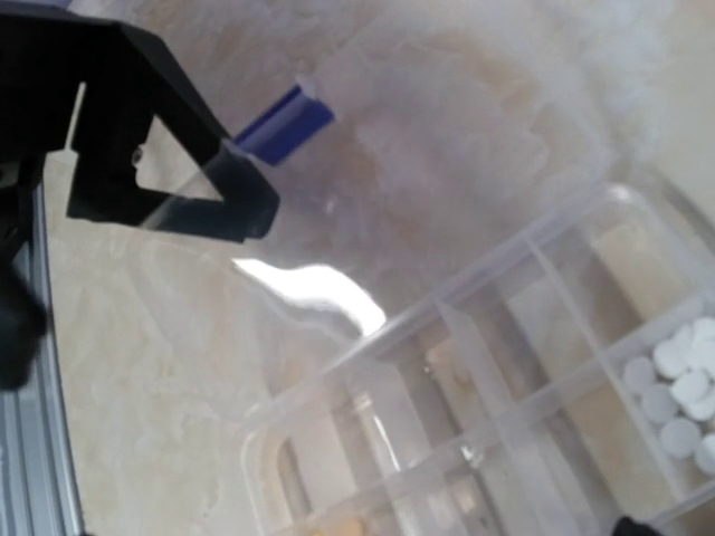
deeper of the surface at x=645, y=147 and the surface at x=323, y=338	surface at x=323, y=338
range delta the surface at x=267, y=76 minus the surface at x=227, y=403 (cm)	4.8
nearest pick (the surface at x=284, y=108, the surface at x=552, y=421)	surface at x=552, y=421
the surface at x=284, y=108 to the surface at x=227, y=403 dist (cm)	9.9
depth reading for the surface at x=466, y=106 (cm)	16.9
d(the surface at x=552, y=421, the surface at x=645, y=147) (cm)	7.1
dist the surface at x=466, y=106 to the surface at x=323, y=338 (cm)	8.3
